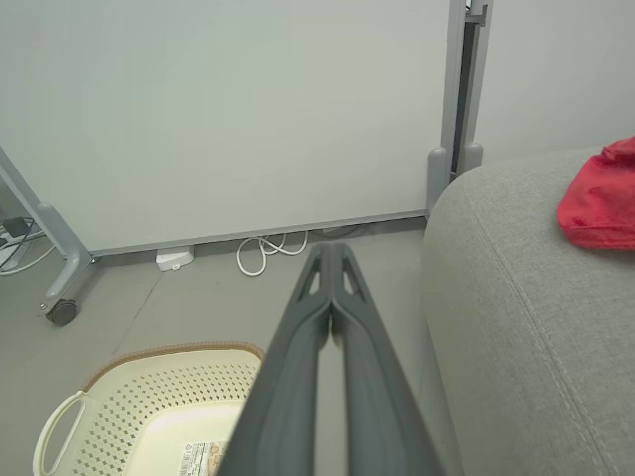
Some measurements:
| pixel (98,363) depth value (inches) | 28 |
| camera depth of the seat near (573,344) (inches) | 9 |
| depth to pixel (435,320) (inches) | 17 |
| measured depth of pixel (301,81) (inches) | 24 |
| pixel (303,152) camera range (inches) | 28 |
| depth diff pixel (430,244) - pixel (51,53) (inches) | -5 |
